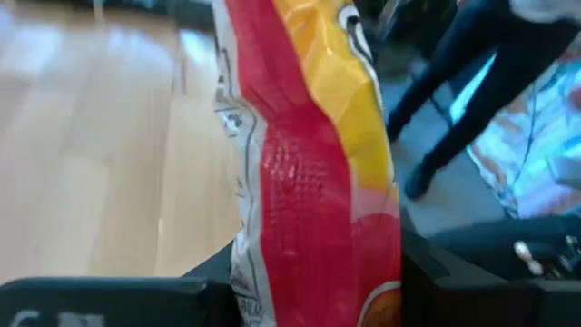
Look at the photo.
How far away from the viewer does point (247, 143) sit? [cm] 6.4 cm from the camera.
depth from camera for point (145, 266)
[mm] It's roughly 238 mm from the lens.
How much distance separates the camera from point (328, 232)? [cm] Around 6.0 cm.
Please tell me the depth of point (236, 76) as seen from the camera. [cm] 6.4 cm.
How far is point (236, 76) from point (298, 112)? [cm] That's roughly 1.6 cm.
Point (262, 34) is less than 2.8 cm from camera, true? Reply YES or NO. NO
